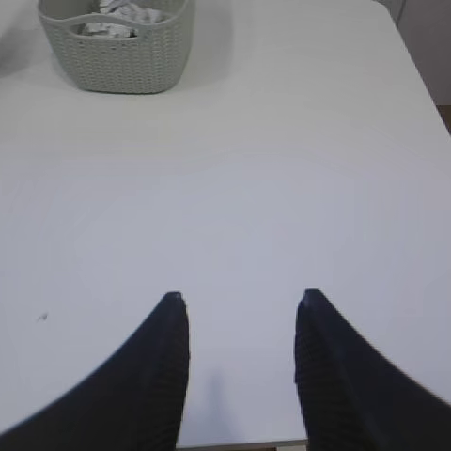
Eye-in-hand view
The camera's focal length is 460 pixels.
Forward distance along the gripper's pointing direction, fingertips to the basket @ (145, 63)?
about 41.1 cm
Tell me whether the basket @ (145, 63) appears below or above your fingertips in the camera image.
above
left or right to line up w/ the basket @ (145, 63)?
left
